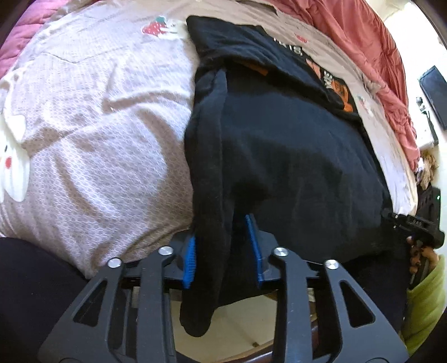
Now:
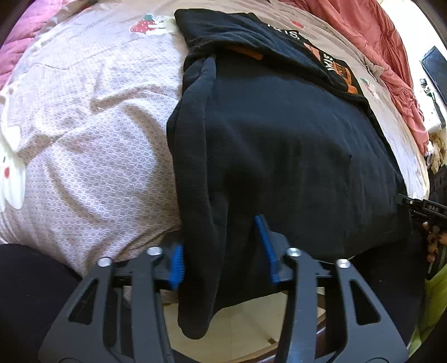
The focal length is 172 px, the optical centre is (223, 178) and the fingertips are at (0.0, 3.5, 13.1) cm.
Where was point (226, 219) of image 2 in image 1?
[231, 224]
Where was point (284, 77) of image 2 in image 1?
[287, 94]
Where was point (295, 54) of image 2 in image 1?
[298, 71]
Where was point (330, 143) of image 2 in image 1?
[324, 160]
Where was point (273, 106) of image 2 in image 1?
[276, 123]
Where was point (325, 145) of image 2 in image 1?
[320, 162]
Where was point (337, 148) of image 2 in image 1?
[330, 164]
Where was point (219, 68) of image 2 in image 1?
[229, 81]
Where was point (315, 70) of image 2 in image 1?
[315, 89]
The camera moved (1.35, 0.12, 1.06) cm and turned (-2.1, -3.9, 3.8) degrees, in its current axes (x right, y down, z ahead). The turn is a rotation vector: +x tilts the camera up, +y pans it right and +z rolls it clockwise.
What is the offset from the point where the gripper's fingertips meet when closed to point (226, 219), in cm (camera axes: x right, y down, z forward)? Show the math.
In image 1: (231, 224)
Lens distortion: too large to triangulate
Depth ≈ 10.2 cm
Right of the camera = (x − centre x) × depth / focal length = (226 − 223) × 10.2 / 172 = 0.2 cm
Down from the camera = (y − centre y) × depth / focal length = (219 − 178) × 10.2 / 172 = 2.4 cm
From the fingertips = (right, down, depth) − fingertips = (0.2, 2.4, 10.2) − (0.0, 3.5, 13.1) = (0.2, -1.1, -2.9) cm
Between the fingers? maybe
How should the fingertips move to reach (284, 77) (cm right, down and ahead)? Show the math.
In image 1: (287, 94)
Lens distortion: too large to triangulate
Depth ≈ 17.1 cm
Right of the camera ≈ 7.4 cm
Down from the camera ≈ -12.1 cm
From the fingertips = (right, down, depth) − fingertips = (7.4, -12.1, 17.1) − (0.0, 3.5, 13.1) = (7.4, -15.6, 4.0) cm
Between the fingers? no
